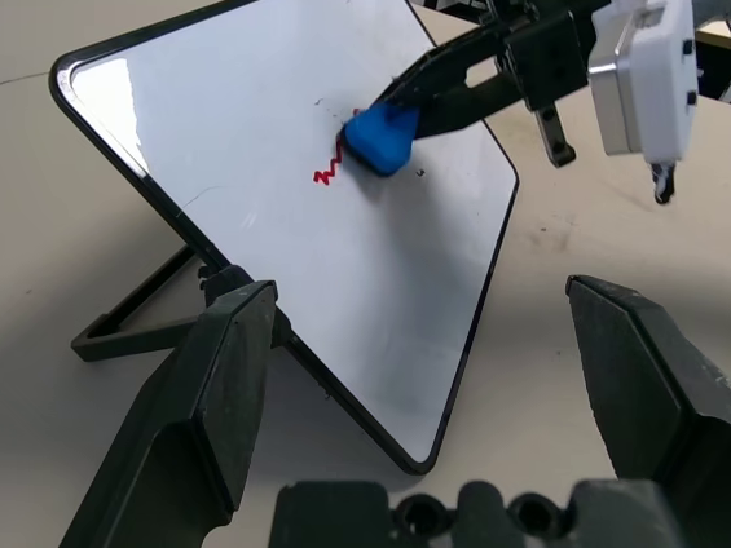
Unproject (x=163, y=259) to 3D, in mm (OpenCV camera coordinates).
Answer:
(-68, -5, 175)

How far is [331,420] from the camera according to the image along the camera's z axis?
14.0 centimetres

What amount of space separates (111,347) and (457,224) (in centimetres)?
11.1

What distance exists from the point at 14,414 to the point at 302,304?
8.1cm

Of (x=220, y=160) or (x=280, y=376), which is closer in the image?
(x=220, y=160)

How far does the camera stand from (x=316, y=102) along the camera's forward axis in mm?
139

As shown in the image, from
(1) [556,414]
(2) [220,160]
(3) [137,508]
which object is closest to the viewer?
(3) [137,508]

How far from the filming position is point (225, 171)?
0.11 meters

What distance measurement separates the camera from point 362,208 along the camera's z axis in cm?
13.8

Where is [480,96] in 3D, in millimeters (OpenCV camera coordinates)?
(36, -56, 158)

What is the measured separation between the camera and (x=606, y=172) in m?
0.26

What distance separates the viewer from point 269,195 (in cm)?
11.5

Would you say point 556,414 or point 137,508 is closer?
point 137,508

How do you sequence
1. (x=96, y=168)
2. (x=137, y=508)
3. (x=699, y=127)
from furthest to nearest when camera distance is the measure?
1. (x=699, y=127)
2. (x=96, y=168)
3. (x=137, y=508)

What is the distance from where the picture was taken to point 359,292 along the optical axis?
4.97 inches

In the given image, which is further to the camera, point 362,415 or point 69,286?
point 69,286

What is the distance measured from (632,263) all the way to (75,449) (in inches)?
7.85

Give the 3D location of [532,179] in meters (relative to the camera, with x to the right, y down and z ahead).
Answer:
(0.079, -0.045, 0.239)

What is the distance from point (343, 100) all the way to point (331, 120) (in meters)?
0.01

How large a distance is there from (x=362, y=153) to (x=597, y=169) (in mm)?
166

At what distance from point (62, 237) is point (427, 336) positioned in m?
0.13

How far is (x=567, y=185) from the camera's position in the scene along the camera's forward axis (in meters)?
0.24

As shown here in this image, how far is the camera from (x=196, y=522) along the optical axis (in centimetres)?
7.0
